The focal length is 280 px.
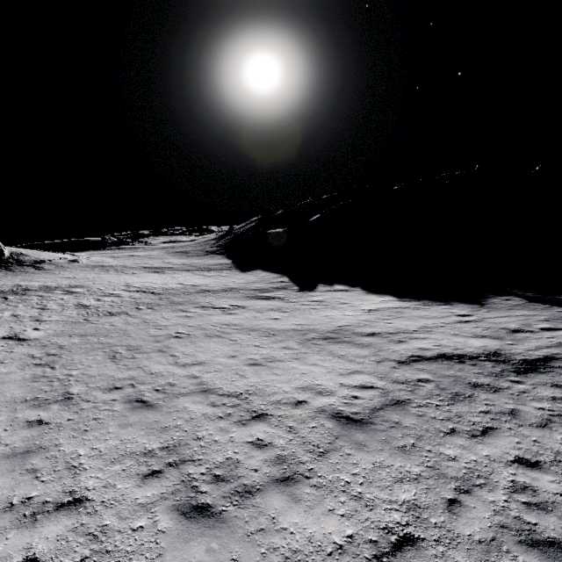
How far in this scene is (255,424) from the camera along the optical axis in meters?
7.40

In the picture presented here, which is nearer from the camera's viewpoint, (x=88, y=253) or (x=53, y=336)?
(x=53, y=336)

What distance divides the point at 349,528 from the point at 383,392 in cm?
462

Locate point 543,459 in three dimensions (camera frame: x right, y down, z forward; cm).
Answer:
(574, 391, 616)

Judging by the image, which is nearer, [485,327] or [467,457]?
[467,457]

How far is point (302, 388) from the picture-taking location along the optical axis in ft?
30.1

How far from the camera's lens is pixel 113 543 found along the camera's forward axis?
14.8ft

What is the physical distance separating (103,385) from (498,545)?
1039 cm

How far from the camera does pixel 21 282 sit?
1057 inches

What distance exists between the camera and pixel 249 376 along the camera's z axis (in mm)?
9945

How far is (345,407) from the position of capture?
26.7 ft

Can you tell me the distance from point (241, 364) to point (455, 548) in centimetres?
772

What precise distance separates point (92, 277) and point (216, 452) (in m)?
30.6

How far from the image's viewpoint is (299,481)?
5.70 m

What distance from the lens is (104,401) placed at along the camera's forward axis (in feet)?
27.1

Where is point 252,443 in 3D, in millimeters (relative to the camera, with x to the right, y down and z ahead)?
(-682, 3890, 6711)

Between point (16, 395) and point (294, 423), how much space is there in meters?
8.45

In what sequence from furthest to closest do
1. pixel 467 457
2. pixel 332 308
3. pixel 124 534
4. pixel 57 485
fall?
pixel 332 308, pixel 467 457, pixel 57 485, pixel 124 534

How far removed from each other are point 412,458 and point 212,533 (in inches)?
172

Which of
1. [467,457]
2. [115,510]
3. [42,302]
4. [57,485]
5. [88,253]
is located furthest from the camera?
[88,253]

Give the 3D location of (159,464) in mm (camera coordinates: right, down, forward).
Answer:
(-2624, 3969, 6062)

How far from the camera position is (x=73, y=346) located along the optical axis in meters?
12.3

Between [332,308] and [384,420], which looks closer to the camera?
[384,420]
